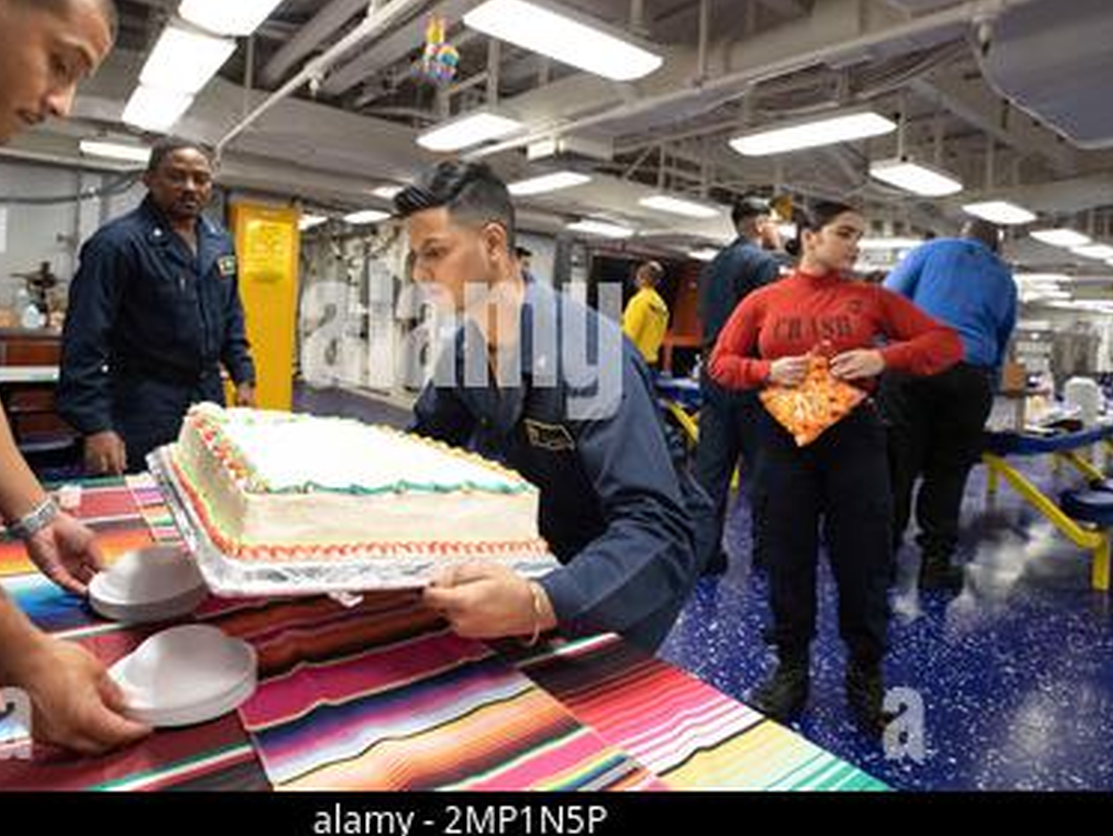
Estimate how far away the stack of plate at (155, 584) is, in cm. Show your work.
Edge pixels: (87, 599), (202, 574)
Actual span ≈ 17.3 cm
Span in the image = √((202 - 87)² + (599 - 574)²) = 118 px
Focal length ≈ 680 px
Distance = focal length · actual span / span in the image = 680 · 17.3 / 118 = 99.7 cm
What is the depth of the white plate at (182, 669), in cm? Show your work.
Edge pixels: (107, 674), (258, 674)
Actual span ≈ 16.8 cm
Span in the image = 258 - 107 = 151 px
Distance = focal length · actual span / span in the image = 680 · 16.8 / 151 = 75.7 cm
